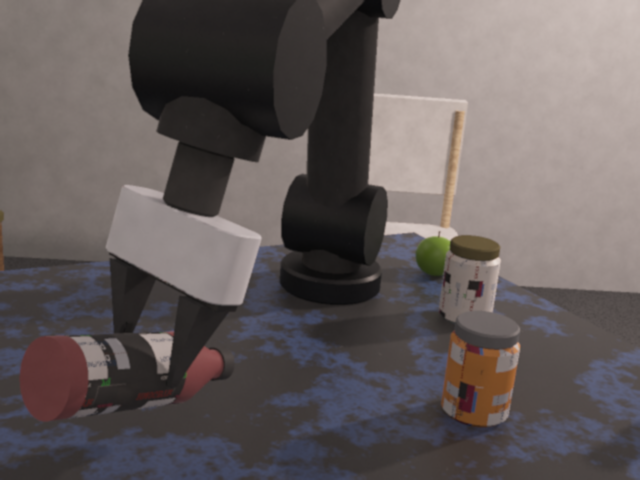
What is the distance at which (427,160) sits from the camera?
7.654 ft

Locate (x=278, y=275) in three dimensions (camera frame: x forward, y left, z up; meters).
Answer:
(1.117, 0.060, -0.051)

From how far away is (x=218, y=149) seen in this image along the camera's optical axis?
573mm

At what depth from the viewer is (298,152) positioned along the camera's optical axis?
3.070m

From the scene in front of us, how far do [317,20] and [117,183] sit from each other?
8.549ft

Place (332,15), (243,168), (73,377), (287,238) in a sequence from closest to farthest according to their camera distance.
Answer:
(73,377) < (332,15) < (287,238) < (243,168)

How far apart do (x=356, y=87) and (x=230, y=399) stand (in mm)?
410

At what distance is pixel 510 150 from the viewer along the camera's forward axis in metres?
3.106

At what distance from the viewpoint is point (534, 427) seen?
76.9 cm

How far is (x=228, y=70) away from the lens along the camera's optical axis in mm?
548

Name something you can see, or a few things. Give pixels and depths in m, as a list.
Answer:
- bottle (110,374): 0.571 m

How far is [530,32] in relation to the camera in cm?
296.6

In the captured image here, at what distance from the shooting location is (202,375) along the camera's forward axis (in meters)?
0.650

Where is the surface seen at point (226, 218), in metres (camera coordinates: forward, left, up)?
(3.141, 0.379, 0.087)

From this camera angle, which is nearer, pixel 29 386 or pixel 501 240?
pixel 29 386

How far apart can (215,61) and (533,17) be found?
2.657 metres

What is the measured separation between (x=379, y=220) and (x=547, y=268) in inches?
94.14

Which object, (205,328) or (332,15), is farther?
(332,15)
